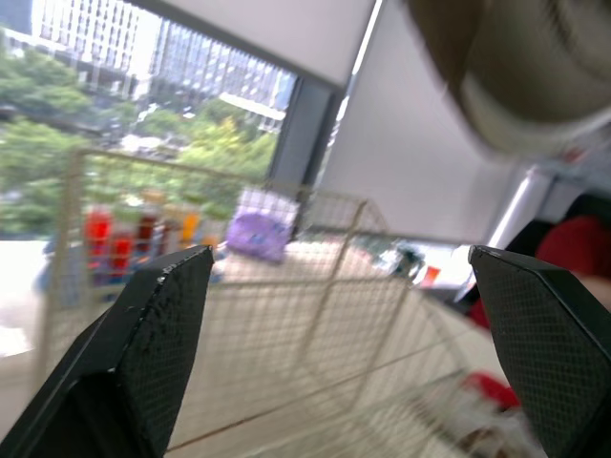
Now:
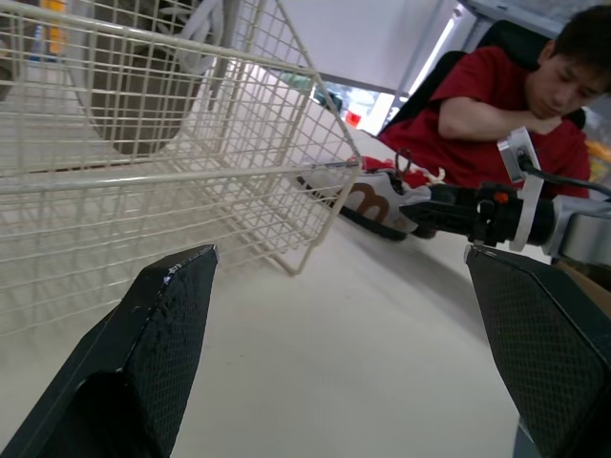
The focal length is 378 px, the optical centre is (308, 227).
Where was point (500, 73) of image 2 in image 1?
[600, 248]
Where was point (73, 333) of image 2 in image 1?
out of view
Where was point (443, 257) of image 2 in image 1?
out of view
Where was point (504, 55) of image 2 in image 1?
[600, 229]
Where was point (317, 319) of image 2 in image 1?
out of view
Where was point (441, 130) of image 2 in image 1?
hidden
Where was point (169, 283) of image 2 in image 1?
on the gripper
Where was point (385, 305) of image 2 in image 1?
out of view
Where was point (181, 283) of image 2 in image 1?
on the gripper
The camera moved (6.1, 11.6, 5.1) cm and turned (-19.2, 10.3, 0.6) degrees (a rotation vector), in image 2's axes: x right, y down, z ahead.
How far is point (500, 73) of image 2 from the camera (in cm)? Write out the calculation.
Match in image 1: (600, 248)
Lens distortion: small
Without the rotation = (600, 248) rotated by (19.2, -10.3, -0.6) degrees = (511, 121)
Disparity in y = 121 - 73 = 48 px
Pixels from centre = 121 - 227 = -106 px
Depth = (focal length * move down - pixels from centre * move ahead) / disparity = (378 * 11.6 - (-106) * 5.1) / 48 = (4384.8 - (-540.6)) / 48 = 4925.4 / 48 = 102.6 cm
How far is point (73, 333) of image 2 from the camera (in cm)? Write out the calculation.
Match in image 1: out of view, so can't triangulate
Estimated depth ~ 18.3 cm
